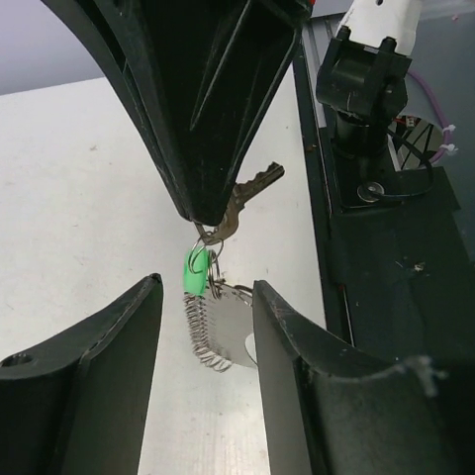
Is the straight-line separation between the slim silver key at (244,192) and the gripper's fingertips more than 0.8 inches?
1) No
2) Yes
2

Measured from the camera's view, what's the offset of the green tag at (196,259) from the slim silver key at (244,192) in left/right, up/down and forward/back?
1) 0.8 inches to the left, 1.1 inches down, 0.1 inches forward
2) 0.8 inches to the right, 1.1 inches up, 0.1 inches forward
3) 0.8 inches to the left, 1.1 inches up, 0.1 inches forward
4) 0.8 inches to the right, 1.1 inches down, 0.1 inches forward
1

